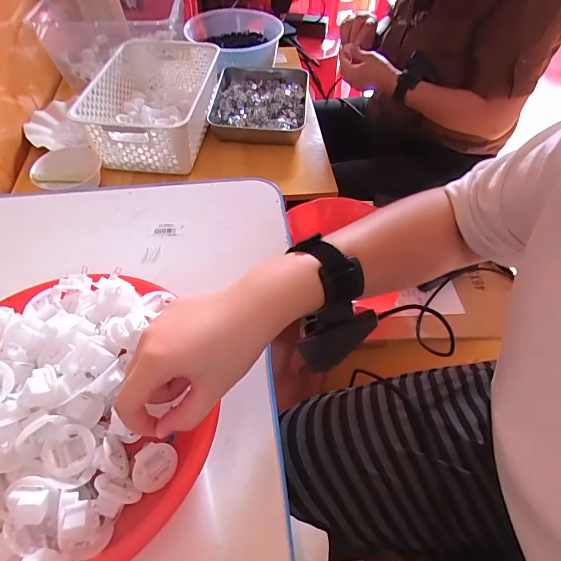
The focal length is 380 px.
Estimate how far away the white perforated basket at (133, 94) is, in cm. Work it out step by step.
Edge pixels: (69, 109), (209, 109)
Actual span ≈ 28.0 cm
Apparent span = 209 - 69 = 140 px
Depth = focal length * actual span / apparent span = 380 * 28.0 / 140 = 76.0 cm
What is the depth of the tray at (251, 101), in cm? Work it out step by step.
Edge pixels: (208, 110), (307, 110)
Actual span ≈ 21.7 cm
Apparent span = 307 - 208 = 99 px
Depth = focal length * actual span / apparent span = 380 * 21.7 / 99 = 83.3 cm
